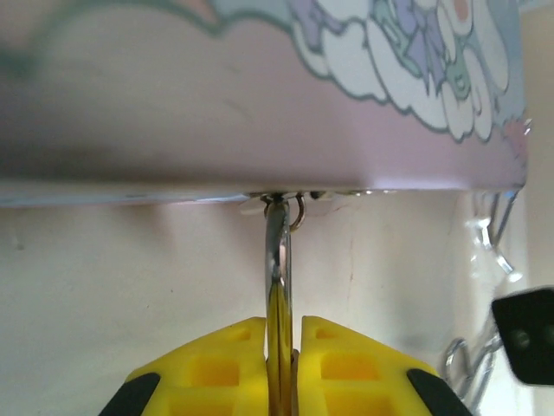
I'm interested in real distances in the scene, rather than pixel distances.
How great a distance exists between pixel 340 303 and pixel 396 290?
0.183 feet

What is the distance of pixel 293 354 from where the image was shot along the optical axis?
75 millimetres

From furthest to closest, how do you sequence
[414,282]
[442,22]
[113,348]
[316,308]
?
[414,282], [316,308], [113,348], [442,22]

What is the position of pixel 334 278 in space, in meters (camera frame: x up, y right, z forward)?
(-0.033, 0.026, 0.157)

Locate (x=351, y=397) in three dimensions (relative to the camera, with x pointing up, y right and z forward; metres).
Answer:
(-0.033, 0.013, 0.058)

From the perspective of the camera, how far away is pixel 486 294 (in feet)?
1.062

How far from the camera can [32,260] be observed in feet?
0.252

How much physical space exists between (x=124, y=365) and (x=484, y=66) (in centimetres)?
11.9

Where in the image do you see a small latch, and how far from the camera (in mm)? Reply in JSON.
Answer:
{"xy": [301, 211], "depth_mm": 138}

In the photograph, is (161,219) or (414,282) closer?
(161,219)

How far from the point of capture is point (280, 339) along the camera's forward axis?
0.236 ft

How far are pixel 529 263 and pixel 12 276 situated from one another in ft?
1.944

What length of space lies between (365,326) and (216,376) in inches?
4.72

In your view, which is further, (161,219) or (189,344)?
(161,219)

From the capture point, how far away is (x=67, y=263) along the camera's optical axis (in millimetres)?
82

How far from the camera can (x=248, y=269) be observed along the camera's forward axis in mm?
122

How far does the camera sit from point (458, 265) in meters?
0.275

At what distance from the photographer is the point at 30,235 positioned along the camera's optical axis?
0.077 meters
